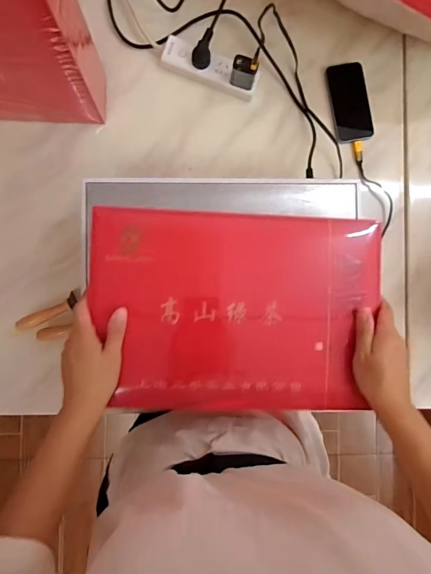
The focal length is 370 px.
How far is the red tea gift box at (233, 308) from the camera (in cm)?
44.7
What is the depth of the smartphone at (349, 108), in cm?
69.4
